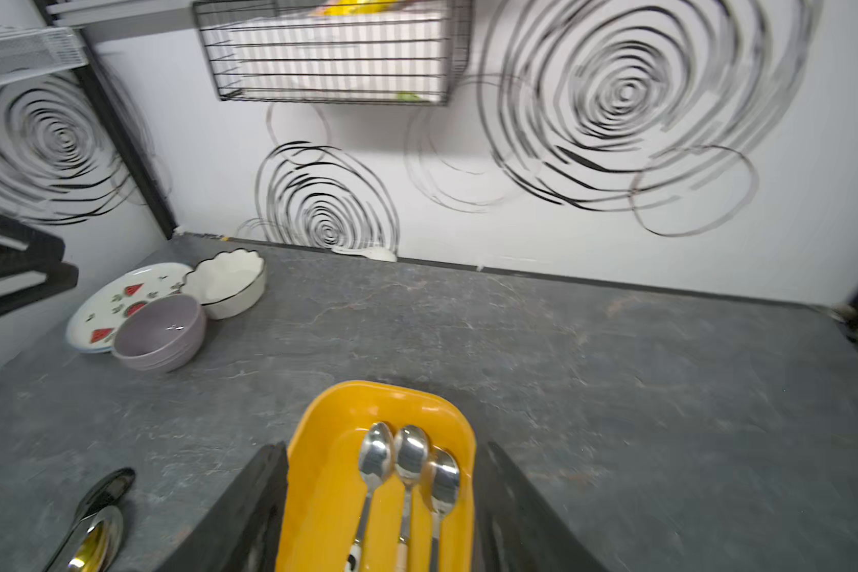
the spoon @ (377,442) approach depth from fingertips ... 7 inches.
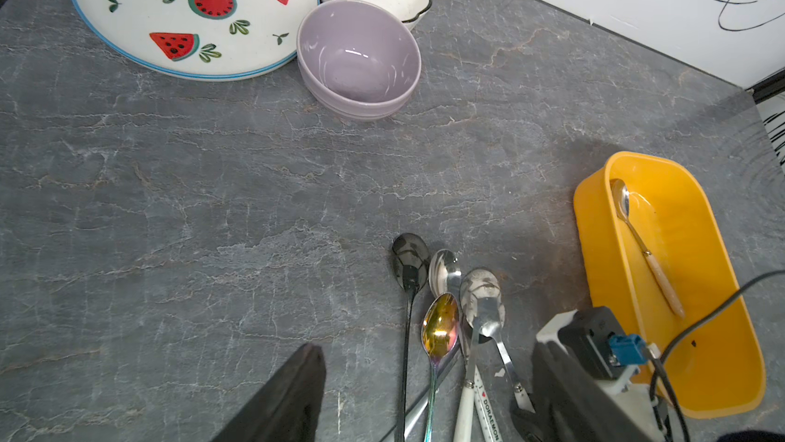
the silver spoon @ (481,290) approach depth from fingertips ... 6 inches.
